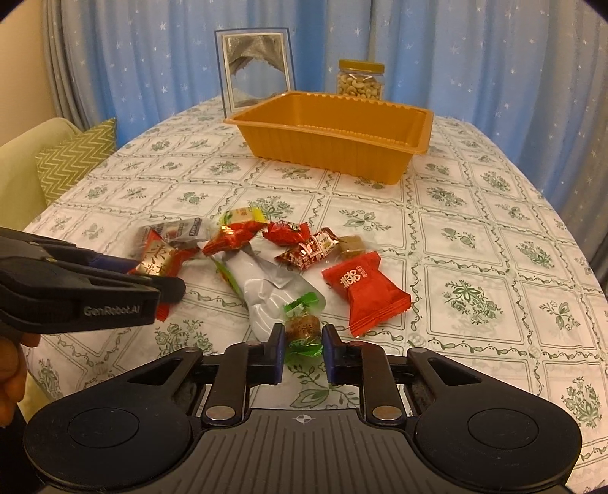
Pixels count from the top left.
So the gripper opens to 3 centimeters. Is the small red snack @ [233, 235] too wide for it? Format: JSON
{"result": false}
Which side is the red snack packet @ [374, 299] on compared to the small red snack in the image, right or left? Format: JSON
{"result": "right"}
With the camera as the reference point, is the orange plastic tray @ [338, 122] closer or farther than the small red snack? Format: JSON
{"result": "farther"}
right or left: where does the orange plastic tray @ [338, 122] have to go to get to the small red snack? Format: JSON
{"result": "left"}
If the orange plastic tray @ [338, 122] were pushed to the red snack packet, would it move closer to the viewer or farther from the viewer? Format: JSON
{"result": "closer"}
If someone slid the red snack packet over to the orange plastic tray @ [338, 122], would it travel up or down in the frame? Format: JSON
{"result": "up"}
